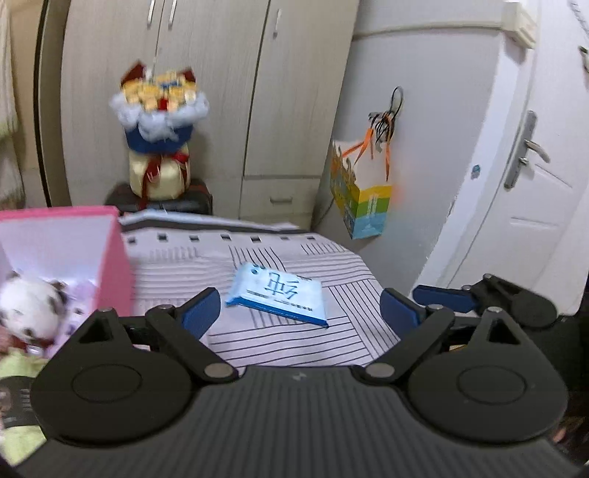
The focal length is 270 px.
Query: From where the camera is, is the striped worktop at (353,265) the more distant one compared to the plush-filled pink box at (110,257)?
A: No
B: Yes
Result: B
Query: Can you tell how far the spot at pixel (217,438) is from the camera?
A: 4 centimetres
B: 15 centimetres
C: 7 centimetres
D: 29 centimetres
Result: A
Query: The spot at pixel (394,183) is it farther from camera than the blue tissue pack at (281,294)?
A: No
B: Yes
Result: B
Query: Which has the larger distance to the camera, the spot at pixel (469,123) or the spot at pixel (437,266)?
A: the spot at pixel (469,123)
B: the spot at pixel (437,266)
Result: B
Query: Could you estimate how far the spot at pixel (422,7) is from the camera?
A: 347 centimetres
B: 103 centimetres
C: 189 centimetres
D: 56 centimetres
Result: D
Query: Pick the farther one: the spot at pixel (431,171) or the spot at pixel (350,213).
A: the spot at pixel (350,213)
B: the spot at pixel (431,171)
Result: A
